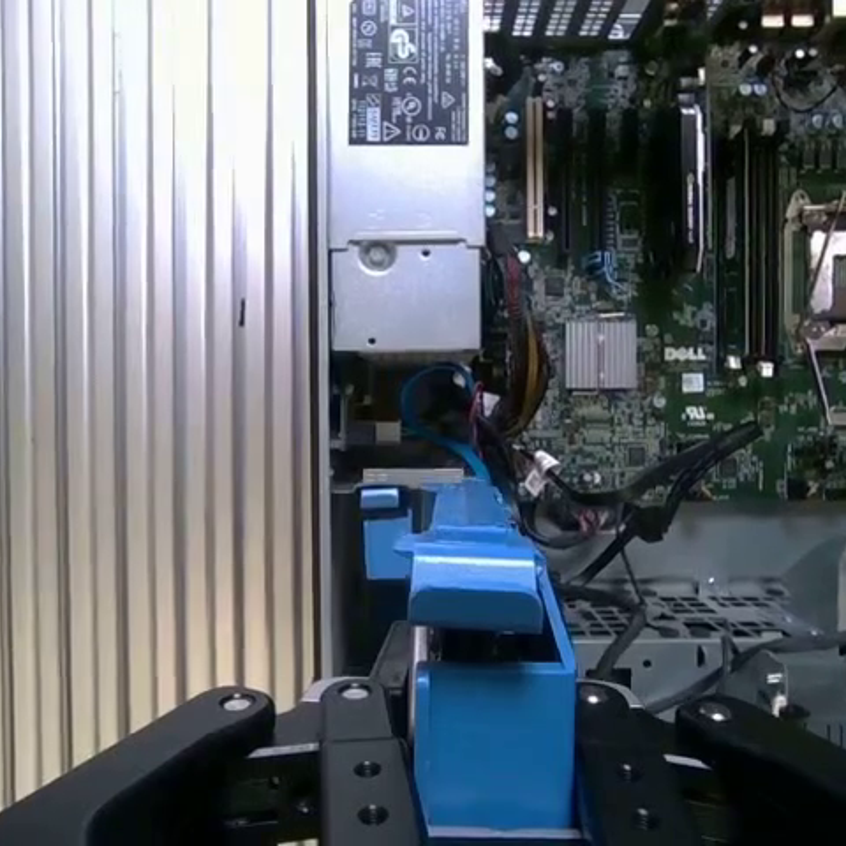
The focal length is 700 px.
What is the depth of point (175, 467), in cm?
45.4
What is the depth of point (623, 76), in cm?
42.4
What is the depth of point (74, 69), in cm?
45.0
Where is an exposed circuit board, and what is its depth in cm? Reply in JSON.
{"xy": [681, 318], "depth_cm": 43.0}
